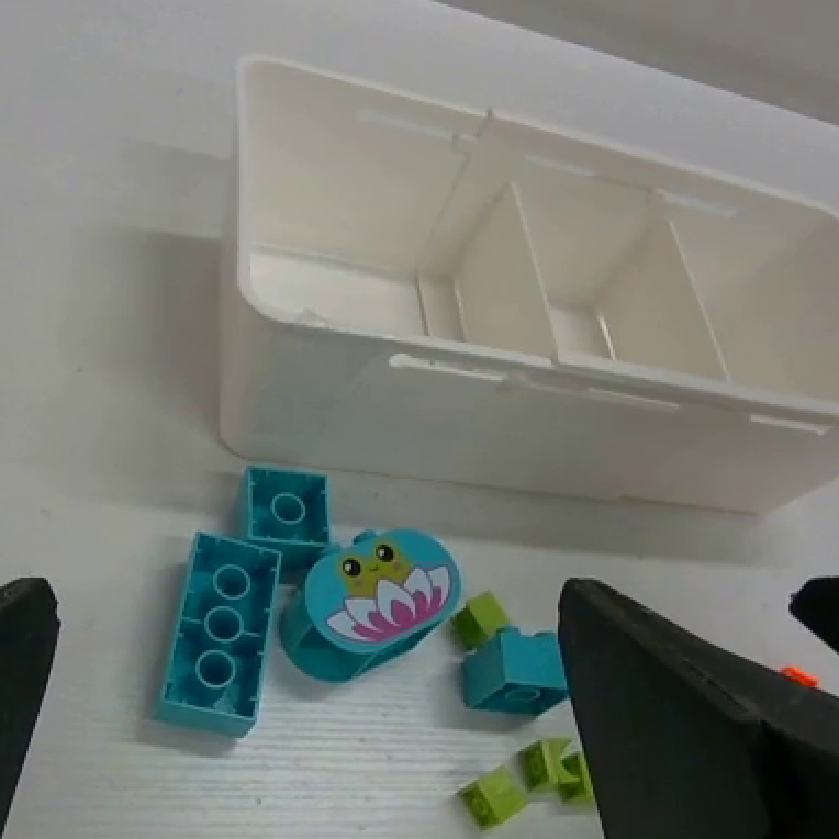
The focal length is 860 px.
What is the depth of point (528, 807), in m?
0.310
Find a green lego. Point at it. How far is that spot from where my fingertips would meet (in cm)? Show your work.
Where the fingertips would meet: at (318, 598), depth ~ 14.9 cm
Green lego: at (490, 798), depth ~ 29.1 cm
Forward = object depth - fingertip depth = 29.1 - 14.9 = 14.2 cm
Right of the fingertips ~ 5.3 cm
Down from the fingertips ~ 8.4 cm
Distance = sqrt(forward**2 + right**2 + down**2) = sqrt(14.2**2 + 5.3**2 + 8.4**2) = 17.3 cm
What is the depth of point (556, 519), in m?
0.384
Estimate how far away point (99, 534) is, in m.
0.310
